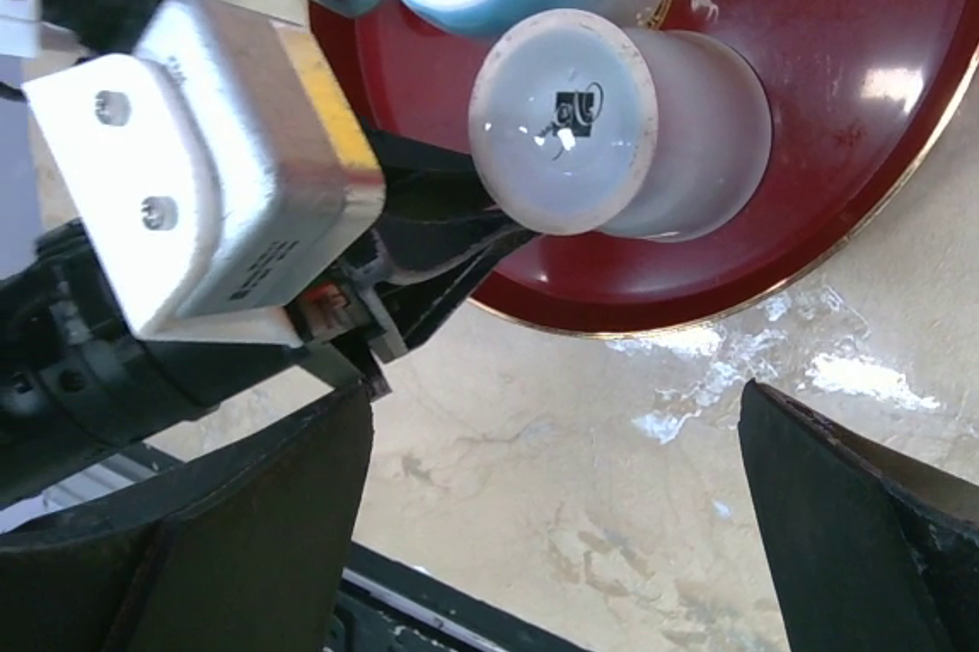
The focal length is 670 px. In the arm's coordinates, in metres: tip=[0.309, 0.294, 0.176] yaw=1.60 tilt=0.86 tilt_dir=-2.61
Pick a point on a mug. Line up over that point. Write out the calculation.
Mug: pixel (619, 132)
Going straight down, the gripper lands at: (724, 317)
Offset right in the image: about -0.009 m
Offset up in the image: about 0.064 m
Image right, in the arm's axes = (cos(yaw), sin(yaw)) = (cos(1.60), sin(1.60)) = (-0.029, 1.000)
Image up, in the arm's axes = (-sin(yaw), cos(yaw)) = (-1.000, -0.029)
Move = offset right * image right + offset up * image up = -0.009 * (-0.029, 1.000) + 0.064 * (-1.000, -0.029) = (-0.064, -0.011) m
Target = tip + move = (0.309, 0.294) + (-0.064, -0.011) = (0.245, 0.283) m
Distance to move = sqrt((-0.064)^2 + (-0.011)^2) = 0.065 m
Lined up already (within 0.02 m)? 0.065 >= 0.02, so no
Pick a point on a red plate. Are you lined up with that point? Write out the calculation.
Red plate: pixel (862, 24)
Going straight down, the gripper lands at: (724, 317)
Offset right in the image: about 0.043 m
Offset up in the image: about 0.109 m
Image right, in the arm's axes = (cos(yaw), sin(yaw)) = (cos(1.60), sin(1.60)) = (-0.029, 1.000)
Image up, in the arm's axes = (-sin(yaw), cos(yaw)) = (-1.000, -0.029)
Move = offset right * image right + offset up * image up = 0.043 * (-0.029, 1.000) + 0.109 * (-1.000, -0.029) = (-0.110, 0.040) m
Target = tip + move = (0.309, 0.294) + (-0.110, 0.040) = (0.199, 0.334) m
Distance to move = sqrt((-0.110)^2 + 0.040^2) = 0.117 m
Lined up (within 0.02 m)? 0.117 >= 0.02, so no
